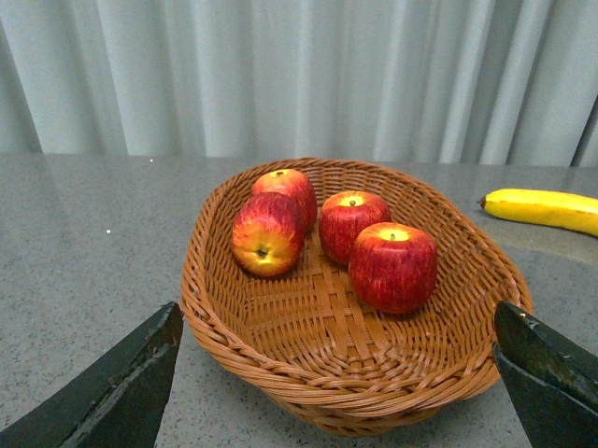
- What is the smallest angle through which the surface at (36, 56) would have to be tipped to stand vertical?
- 4 degrees.
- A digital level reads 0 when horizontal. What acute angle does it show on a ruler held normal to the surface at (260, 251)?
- 2 degrees.
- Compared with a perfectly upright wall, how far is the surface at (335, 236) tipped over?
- 8 degrees.
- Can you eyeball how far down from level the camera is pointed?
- 29 degrees.
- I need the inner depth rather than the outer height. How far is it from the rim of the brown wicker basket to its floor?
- 5.9 centimeters.
